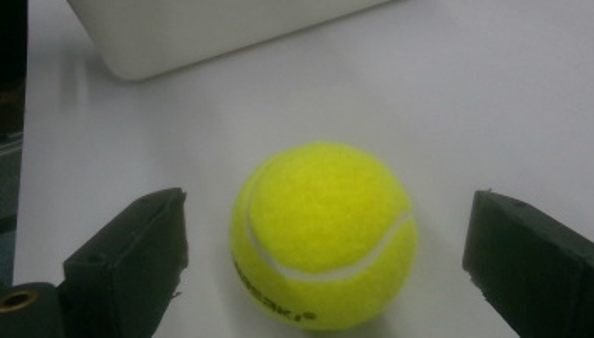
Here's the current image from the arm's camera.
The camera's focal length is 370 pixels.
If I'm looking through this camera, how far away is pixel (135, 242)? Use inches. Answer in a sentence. Along the camera's viewing axis, pixel (135, 242) is 2.7 inches out.
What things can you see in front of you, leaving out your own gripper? a tennis ball, a white surface, part of a white container
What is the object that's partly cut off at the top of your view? a white box or container
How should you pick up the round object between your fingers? Close both fingers evenly around its middle and squeeze just firmly enough that it doesn't roll or slip.
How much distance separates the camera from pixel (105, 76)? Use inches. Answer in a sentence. As far as I can tell, pixel (105, 76) is 10.6 inches from the camera.
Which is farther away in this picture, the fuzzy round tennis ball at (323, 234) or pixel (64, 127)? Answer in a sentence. In terms of distance to the camera, between the fuzzy round tennis ball at (323, 234) and pixel (64, 127) the larger belongs to pixel (64, 127).
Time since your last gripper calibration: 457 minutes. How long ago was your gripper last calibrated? 457 minutes ago
